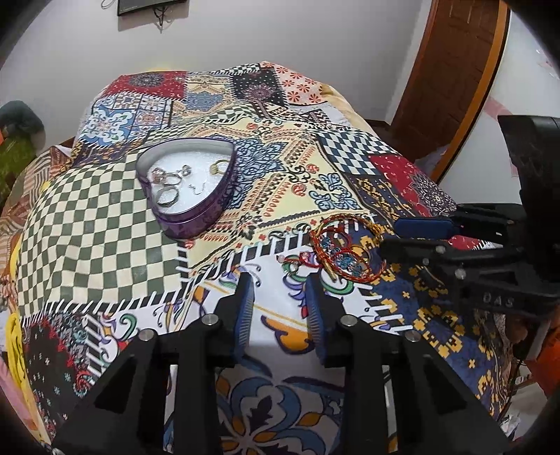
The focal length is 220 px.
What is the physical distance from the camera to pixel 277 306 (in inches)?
4.48

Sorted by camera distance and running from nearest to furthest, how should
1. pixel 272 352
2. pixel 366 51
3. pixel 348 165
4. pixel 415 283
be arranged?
pixel 272 352 → pixel 415 283 → pixel 348 165 → pixel 366 51

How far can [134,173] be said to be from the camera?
0.193 meters

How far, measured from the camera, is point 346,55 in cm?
120.1

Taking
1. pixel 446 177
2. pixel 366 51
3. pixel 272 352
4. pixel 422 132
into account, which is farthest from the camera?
pixel 422 132

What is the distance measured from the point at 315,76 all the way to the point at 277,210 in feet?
5.286

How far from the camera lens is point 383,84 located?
4.940 ft

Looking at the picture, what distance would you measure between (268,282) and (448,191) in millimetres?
1283

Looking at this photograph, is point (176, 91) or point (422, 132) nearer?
point (176, 91)

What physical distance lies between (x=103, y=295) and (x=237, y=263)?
0.118 meters

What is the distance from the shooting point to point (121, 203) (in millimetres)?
171

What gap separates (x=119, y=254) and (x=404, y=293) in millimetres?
225

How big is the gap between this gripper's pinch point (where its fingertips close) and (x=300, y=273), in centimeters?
1.4

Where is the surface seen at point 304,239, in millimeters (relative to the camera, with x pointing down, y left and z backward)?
(10, -17, -148)

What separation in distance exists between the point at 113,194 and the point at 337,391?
246 mm

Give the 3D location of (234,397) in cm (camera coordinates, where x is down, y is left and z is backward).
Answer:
(8.0, 2.1, -7.5)

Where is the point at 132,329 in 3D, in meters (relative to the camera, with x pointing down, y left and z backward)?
(0.071, 0.101, -0.108)

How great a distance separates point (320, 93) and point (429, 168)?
3.745 ft

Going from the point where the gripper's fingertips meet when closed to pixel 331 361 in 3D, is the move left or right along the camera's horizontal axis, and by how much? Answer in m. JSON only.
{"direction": "right", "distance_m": 0.018}

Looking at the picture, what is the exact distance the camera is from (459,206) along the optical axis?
14.2cm

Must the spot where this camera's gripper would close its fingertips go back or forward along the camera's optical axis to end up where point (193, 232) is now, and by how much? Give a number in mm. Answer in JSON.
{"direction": "forward", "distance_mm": 38}

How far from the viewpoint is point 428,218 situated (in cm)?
14.6

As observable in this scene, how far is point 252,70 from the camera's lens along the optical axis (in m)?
0.561

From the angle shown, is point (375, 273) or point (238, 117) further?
point (238, 117)

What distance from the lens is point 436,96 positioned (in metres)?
1.181

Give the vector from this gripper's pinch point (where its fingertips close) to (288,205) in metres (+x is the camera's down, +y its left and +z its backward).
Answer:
(-0.050, -0.006, -0.034)

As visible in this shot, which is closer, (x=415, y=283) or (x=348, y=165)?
(x=415, y=283)
